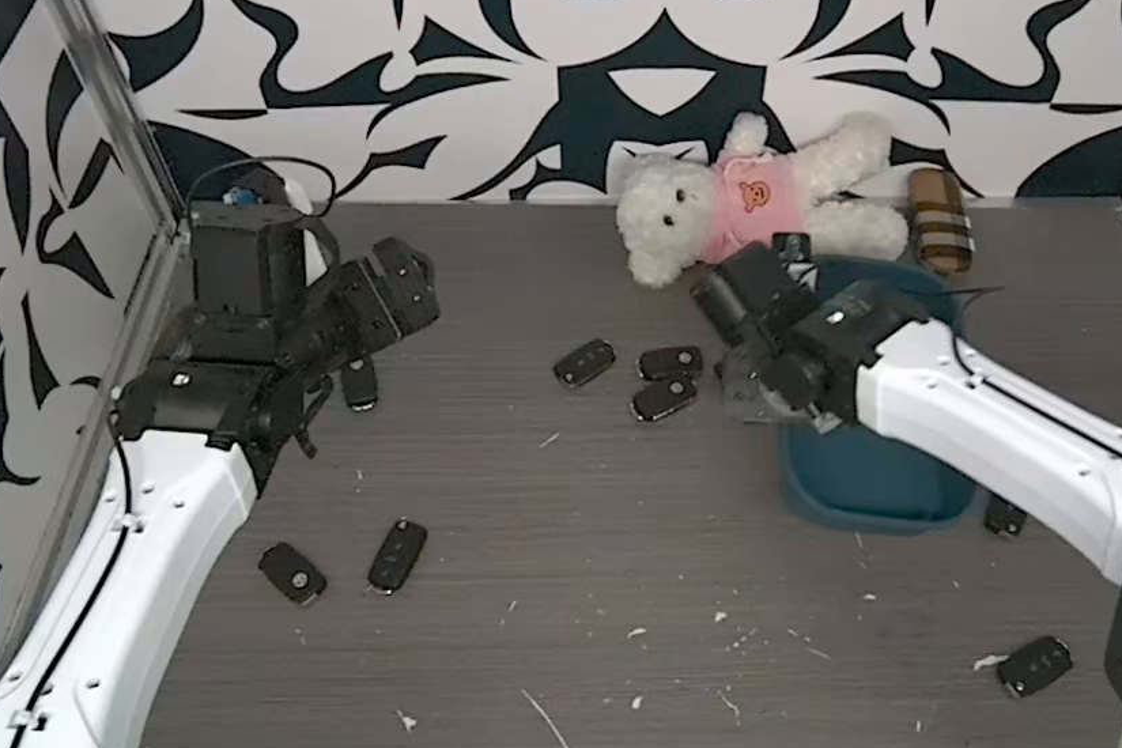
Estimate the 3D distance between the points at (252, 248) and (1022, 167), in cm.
96.8
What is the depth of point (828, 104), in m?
1.165
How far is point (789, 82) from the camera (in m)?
1.138
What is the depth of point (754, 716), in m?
0.860
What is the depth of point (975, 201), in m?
1.266
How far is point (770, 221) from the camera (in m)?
1.119
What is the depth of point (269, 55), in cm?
110.3
